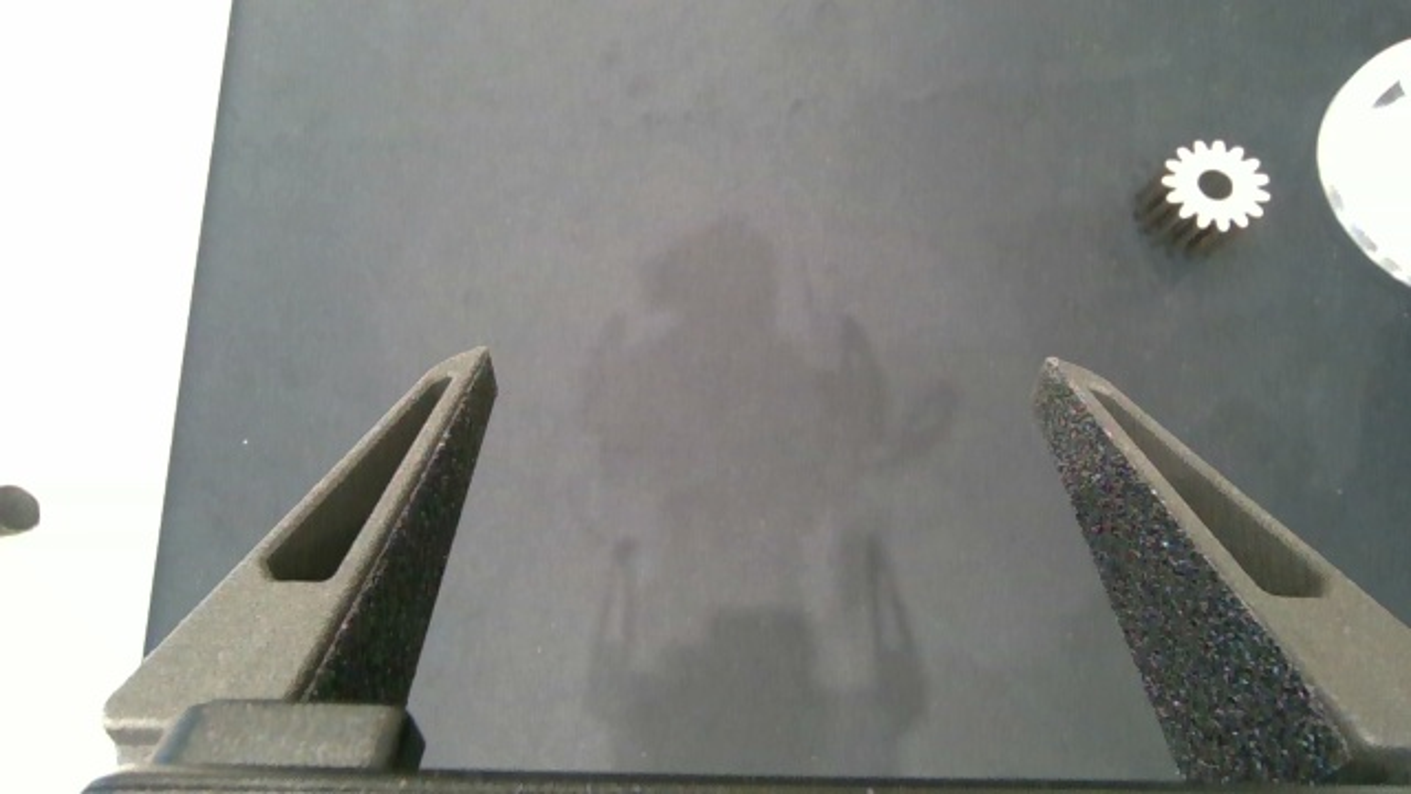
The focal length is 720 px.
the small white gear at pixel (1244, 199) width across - 4.2 cm
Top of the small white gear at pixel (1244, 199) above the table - 2.8 cm
